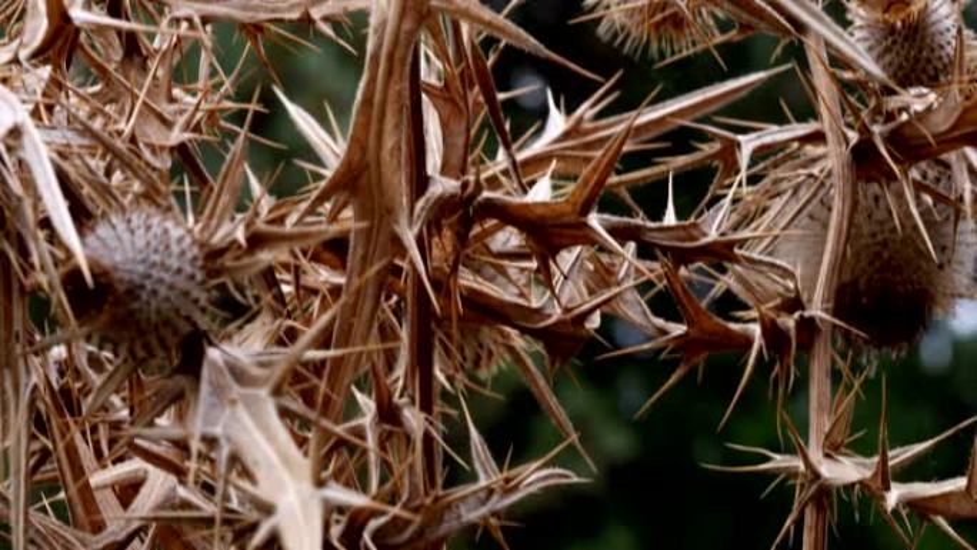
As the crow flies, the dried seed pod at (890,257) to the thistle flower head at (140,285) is 294 mm.
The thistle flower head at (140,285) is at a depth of 631 mm.
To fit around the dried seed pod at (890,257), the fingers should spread 48 mm.
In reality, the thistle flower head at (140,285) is 32 mm wide.
